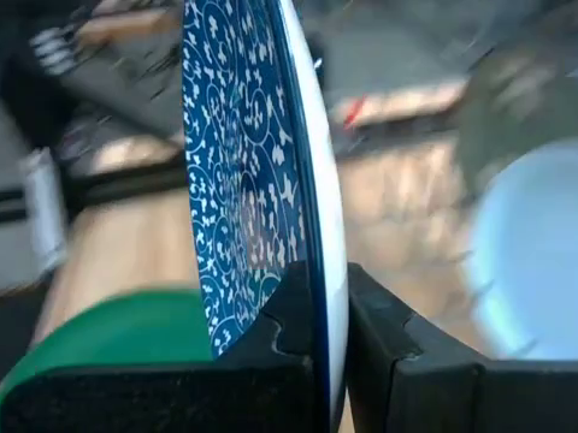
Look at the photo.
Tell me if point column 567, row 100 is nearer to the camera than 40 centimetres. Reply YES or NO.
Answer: YES
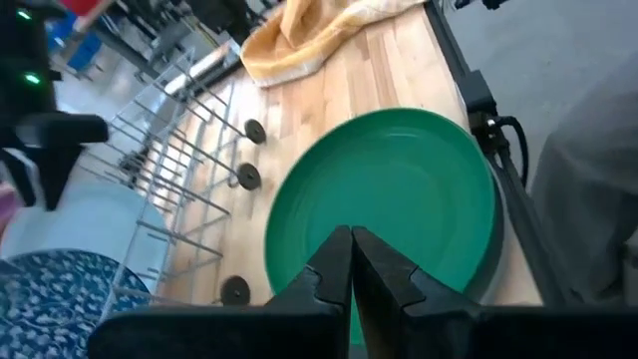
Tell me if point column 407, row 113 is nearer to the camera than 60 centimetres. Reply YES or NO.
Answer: YES
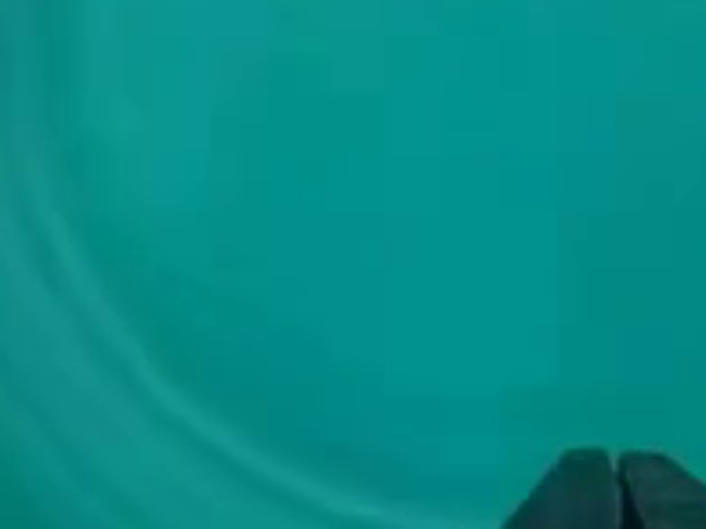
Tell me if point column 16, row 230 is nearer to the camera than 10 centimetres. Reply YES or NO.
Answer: NO
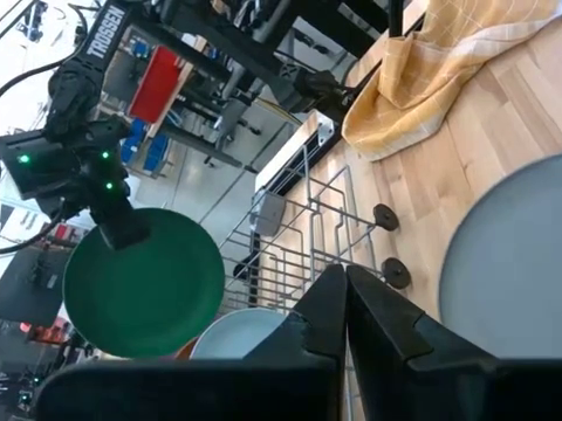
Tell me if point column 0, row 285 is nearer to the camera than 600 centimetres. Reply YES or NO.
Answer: YES
